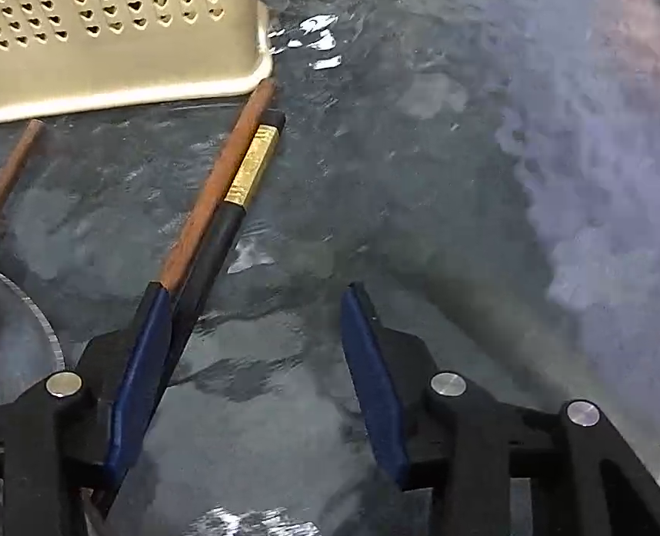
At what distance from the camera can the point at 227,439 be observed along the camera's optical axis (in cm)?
12.2

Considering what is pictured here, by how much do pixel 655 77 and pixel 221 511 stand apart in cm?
26.5

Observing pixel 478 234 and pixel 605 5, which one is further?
pixel 605 5

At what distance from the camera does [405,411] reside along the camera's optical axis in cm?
8.0

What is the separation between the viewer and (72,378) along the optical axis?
76 millimetres

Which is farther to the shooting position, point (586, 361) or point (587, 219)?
point (587, 219)

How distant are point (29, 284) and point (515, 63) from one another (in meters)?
0.214

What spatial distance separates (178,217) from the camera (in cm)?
14.9

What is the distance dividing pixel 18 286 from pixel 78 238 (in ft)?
0.092

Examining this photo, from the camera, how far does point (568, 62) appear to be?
190 millimetres

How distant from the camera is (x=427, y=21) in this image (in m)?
0.195

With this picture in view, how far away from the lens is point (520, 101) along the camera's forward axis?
17.6 cm

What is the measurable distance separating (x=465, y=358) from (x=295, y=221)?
69mm

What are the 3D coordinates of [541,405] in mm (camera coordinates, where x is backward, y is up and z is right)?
(-129, -44, 64)

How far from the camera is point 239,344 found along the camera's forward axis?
0.133 metres

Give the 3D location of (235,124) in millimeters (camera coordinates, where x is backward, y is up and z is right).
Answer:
(-165, 52, -34)

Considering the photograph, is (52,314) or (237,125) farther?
(237,125)

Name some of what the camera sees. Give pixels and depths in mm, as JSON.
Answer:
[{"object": "black gold-banded chopstick", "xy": [247, 168], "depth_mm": 154}, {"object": "brown chopstick", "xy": [215, 191], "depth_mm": 148}]
